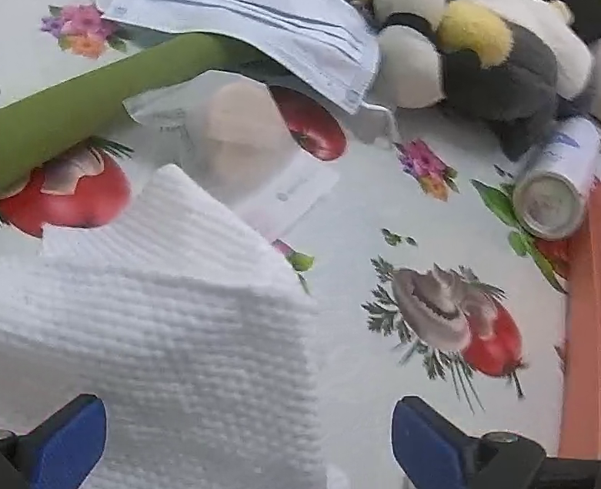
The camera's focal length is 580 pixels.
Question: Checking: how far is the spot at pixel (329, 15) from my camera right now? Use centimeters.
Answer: 36.3 cm.

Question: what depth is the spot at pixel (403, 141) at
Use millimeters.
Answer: 412 mm.

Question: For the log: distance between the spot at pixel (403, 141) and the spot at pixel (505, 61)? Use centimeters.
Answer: 10.0 cm.

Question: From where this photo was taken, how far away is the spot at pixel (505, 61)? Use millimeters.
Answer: 391 mm.

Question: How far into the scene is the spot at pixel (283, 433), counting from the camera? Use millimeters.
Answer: 147 mm.

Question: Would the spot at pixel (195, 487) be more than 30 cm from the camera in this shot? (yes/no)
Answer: No.

